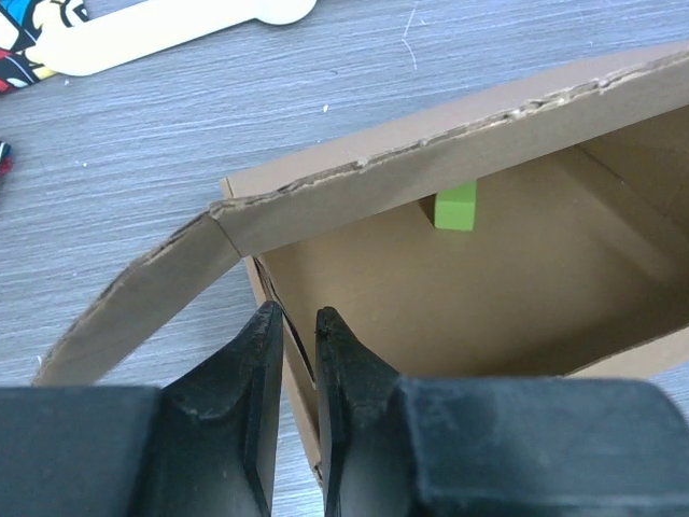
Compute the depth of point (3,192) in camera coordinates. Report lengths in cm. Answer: 31.9
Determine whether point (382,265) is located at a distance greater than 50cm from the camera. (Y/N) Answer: N.
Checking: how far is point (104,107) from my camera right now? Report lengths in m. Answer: 0.341
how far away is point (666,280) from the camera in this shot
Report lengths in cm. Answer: 31.7
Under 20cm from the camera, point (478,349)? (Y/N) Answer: N.
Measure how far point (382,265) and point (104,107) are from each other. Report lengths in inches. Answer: 9.5
